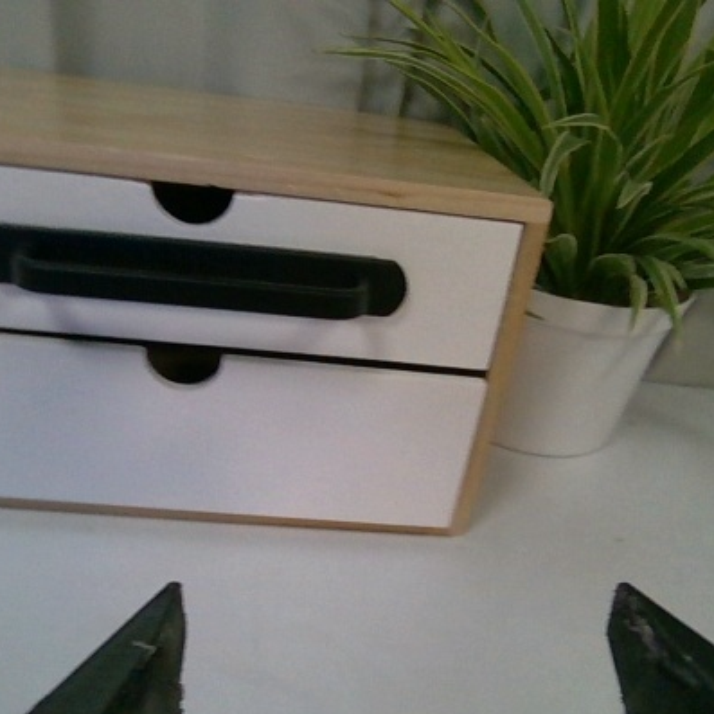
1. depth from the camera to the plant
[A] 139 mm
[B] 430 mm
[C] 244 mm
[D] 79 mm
B
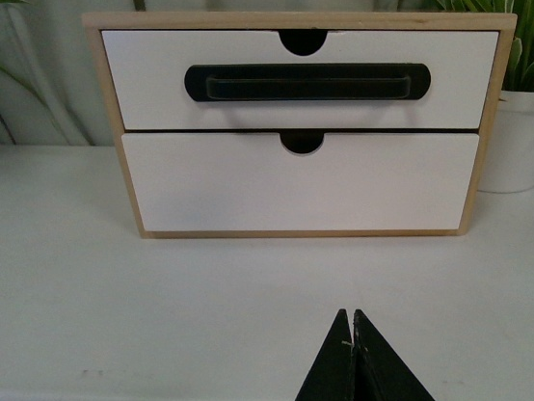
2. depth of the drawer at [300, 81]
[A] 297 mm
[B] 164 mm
A
